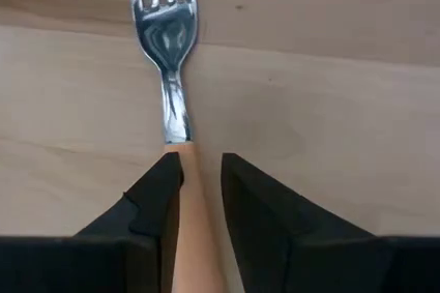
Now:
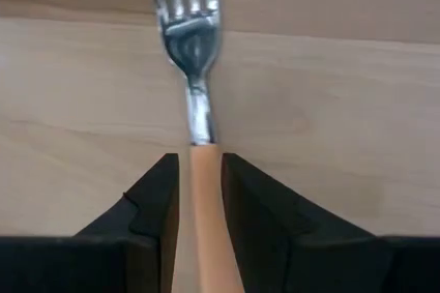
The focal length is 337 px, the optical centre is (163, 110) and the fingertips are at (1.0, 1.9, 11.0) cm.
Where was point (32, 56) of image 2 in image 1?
[5, 64]
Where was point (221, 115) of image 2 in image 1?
[199, 124]
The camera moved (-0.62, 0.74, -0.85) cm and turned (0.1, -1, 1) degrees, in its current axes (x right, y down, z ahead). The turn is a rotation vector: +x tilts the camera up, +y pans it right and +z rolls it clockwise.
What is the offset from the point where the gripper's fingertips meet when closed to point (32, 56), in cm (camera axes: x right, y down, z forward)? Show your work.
Match in image 1: (5, 64)
Lens distortion: small
With the camera's turn undone = (5, 64) rotated by (-0.1, 1, -1) degrees = (11, 68)
Parallax in x = 11 - 32 = -21 px
Pixels from centre = 11 - 163 = -152 px
Depth = (focal length * move right - pixels from centre * move ahead) / parallax = (337 * (-0.62) - (-152) * (-0.85)) / (-21) = (-208.94 - 129.2) / (-21) = -338.14 / (-21) = 16.1 cm
Right of the camera = (x - centre x) * depth / focal length = (32 - 163) * 16.1 / 337 = -6.3 cm
Down from the camera = (y - centre y) * depth / focal length = (56 - 110) * 16.1 / 337 = -2.6 cm
Offset = (right, down, depth) - fingertips = (-6.3, -2.6, 16.1) - (1.0, 1.9, 11.0) = (-7.3, -4.5, 5.1) cm
Between the fingers? no
